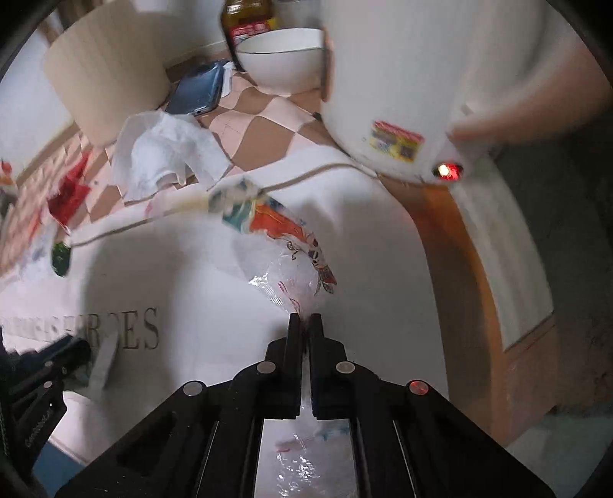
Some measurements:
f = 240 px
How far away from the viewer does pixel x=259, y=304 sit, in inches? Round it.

Pixel x=259, y=304 sits about 5in away.

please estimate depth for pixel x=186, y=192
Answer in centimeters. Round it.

Depth: 15cm.

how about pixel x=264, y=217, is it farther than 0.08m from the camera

yes

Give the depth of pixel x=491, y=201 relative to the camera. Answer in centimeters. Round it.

Close to 14cm.

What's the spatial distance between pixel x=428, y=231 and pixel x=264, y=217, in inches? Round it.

~4in

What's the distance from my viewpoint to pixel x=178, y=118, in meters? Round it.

Roughly 0.15m.

